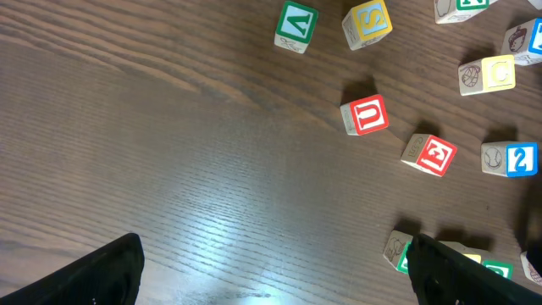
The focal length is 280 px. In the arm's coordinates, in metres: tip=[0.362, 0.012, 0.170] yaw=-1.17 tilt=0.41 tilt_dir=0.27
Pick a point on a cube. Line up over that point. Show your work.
Cube: pixel (298, 19)
Going straight down, the gripper lands at: (262, 177)
Error right in the image ≈ 0.030 m
Error up in the image ≈ 0.139 m
Image right, in the arm's axes = (cos(yaw), sin(yaw)) = (cos(-1.17), sin(-1.17)) = (0.390, -0.921)
Image up, in the arm's axes = (-sin(yaw), cos(yaw)) = (0.921, 0.390)
Move = error right * image right + error up * image up = 0.030 * (0.390, -0.921) + 0.139 * (0.921, 0.390) = (0.140, 0.027) m
Goal = tip + move = (0.362, 0.012) + (0.140, 0.027) = (0.502, 0.039) m
Length of the move = sqrt(0.140^2 + 0.027^2) = 0.143 m
Lined up before moving (within 0.02 m)? 0.143 >= 0.02, so no
